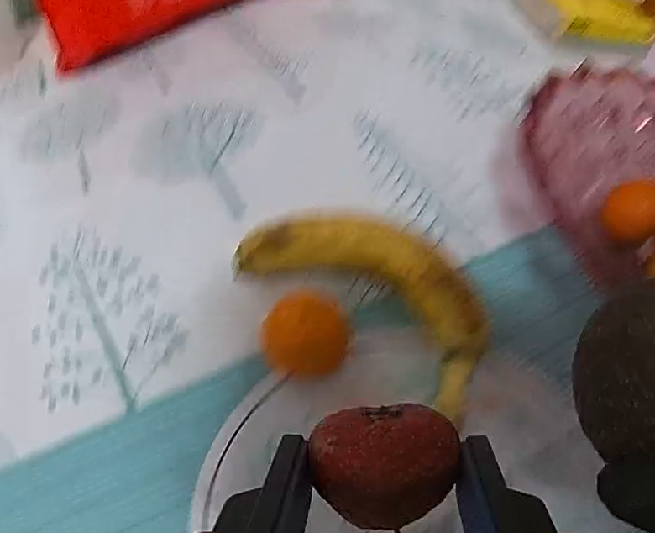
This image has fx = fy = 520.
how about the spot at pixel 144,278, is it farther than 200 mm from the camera Yes.
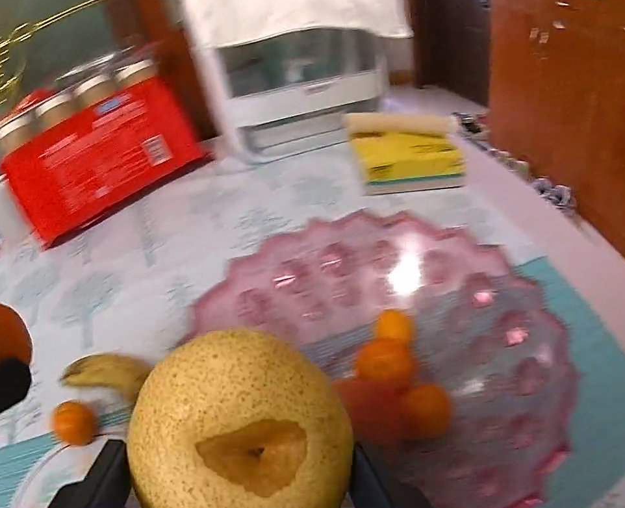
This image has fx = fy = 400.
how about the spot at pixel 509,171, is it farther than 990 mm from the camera No.
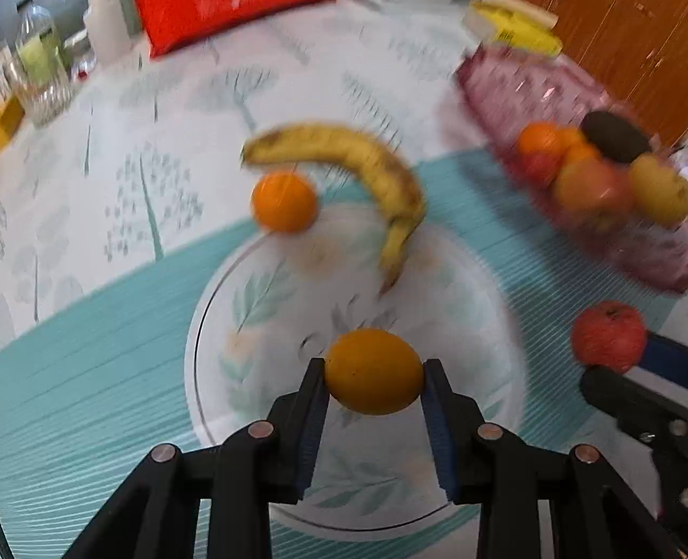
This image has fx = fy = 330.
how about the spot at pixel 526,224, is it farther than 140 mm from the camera Yes.
